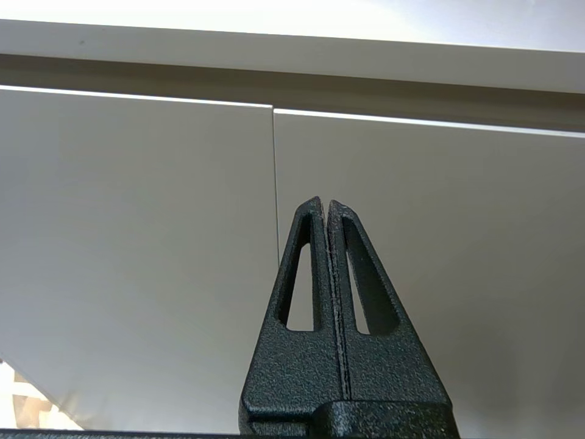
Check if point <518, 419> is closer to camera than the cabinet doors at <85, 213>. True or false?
False
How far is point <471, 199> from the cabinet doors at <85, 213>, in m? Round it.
0.32 m
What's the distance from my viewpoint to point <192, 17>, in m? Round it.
0.24 m
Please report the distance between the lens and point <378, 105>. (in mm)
253 mm
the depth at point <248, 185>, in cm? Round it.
30 cm
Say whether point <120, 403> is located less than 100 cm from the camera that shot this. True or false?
True
